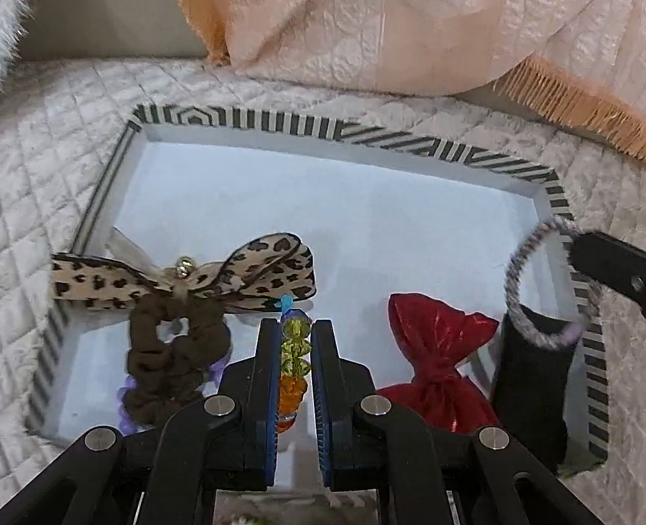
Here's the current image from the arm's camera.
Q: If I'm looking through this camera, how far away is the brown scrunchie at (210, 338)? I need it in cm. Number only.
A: 18.8
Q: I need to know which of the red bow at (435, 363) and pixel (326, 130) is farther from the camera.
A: pixel (326, 130)
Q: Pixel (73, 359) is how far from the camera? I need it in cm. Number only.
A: 18.5
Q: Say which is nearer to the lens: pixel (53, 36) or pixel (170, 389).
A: pixel (170, 389)
